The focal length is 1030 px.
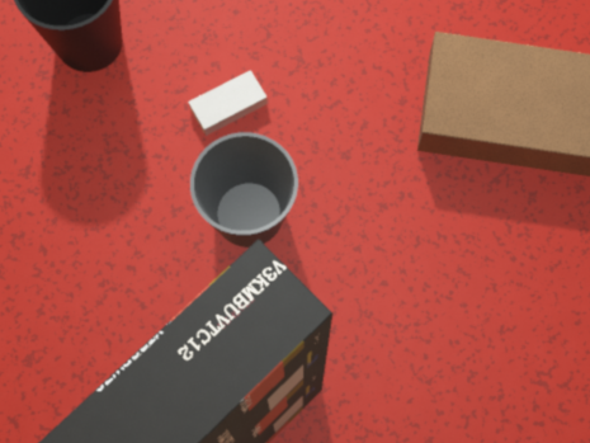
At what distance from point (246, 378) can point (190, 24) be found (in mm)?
483

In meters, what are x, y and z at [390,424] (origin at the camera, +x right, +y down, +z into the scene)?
(0.077, 0.164, 0.843)

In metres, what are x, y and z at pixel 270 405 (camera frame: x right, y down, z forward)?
(-0.015, 0.115, 0.657)

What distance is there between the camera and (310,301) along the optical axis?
0.561 m

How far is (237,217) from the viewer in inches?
35.03

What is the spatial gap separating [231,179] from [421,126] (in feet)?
0.561

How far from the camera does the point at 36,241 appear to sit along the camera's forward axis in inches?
34.99

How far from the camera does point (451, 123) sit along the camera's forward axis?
2.854ft

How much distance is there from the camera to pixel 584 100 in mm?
876

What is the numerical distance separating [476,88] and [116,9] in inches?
12.29

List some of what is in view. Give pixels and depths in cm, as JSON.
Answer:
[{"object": "box", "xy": [175, 416], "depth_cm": 54.4}, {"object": "block", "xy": [227, 103], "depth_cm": 90.8}]

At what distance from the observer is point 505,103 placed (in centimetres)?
87.5

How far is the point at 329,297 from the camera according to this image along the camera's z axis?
873mm

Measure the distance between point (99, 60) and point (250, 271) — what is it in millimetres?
413

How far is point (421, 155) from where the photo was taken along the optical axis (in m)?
0.910
